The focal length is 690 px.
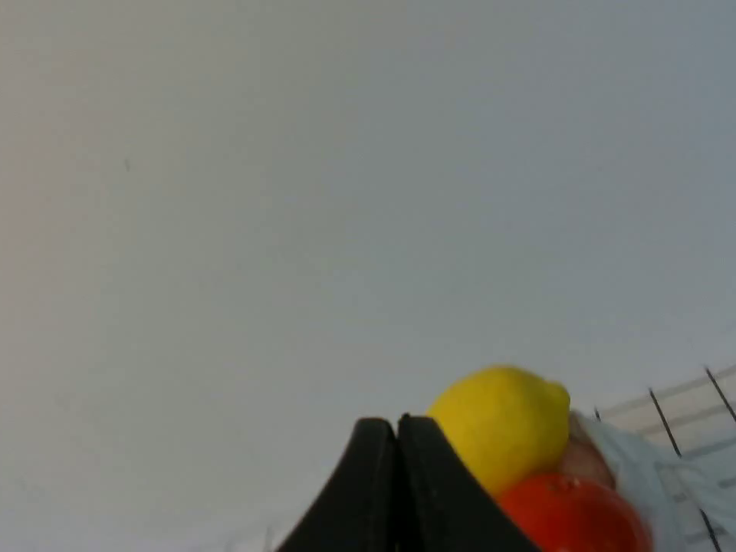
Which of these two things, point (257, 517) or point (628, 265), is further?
point (257, 517)

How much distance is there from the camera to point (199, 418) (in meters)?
0.648

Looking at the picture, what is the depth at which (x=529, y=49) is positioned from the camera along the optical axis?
1.577 feet

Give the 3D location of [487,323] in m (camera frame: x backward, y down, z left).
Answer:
(-0.577, 0.039, -0.099)

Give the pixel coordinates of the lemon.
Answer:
(500, 425)

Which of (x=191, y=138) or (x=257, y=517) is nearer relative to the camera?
(x=191, y=138)

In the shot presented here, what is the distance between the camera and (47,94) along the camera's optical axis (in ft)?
1.742

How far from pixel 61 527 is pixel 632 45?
696 millimetres

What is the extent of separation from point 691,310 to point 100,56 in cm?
48.8

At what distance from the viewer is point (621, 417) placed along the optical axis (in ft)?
1.911

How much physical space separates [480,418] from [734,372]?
0.342 m

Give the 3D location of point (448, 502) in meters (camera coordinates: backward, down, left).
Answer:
(-0.086, 0.028, -0.010)

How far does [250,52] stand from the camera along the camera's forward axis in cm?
50.9

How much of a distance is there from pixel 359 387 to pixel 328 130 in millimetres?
230

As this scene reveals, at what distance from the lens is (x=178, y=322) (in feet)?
1.988

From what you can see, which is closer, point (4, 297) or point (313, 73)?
point (313, 73)

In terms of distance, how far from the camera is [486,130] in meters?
0.511

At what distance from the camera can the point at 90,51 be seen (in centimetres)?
51.4
